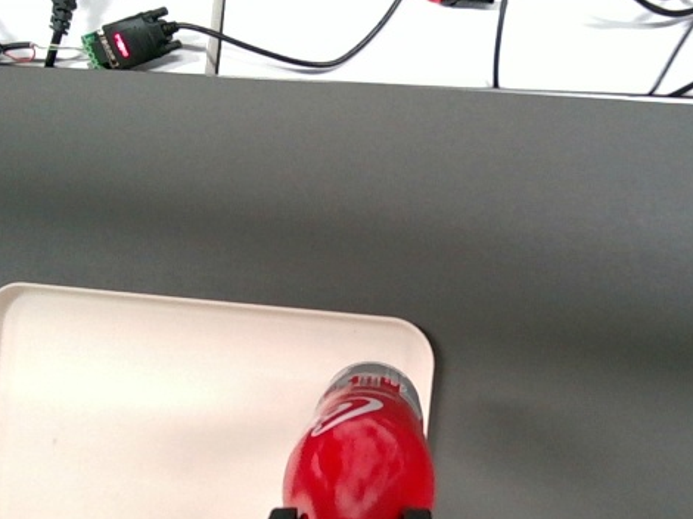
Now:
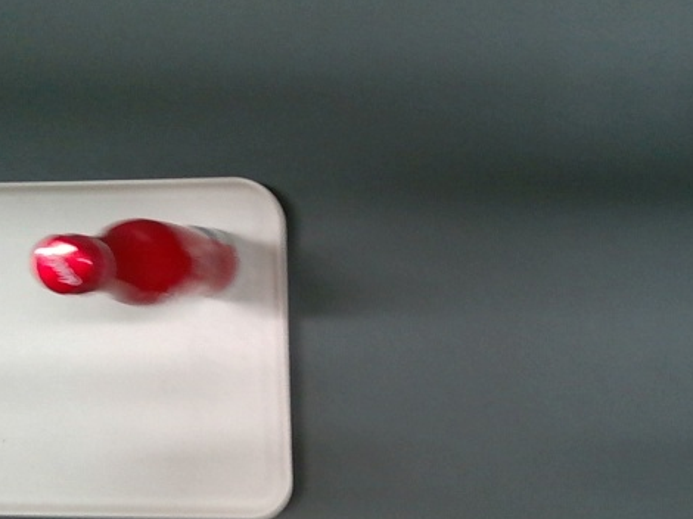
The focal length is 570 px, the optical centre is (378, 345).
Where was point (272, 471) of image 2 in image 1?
out of view
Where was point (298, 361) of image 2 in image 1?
hidden
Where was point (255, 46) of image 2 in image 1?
[424, 199]
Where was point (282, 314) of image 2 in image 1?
hidden
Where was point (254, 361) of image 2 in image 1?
hidden
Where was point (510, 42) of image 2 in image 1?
[672, 216]
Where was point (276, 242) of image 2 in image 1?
[422, 382]
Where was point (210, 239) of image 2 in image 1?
[369, 380]
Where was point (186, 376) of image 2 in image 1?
hidden
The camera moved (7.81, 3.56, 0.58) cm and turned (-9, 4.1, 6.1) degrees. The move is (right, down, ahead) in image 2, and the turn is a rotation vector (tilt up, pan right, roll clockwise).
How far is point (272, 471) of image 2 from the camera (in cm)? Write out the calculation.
In image 1: out of view, so can't triangulate
Depth ~ 45.6 cm
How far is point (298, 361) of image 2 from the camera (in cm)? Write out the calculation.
In image 1: hidden, so can't triangulate
Depth ~ 44.5 cm
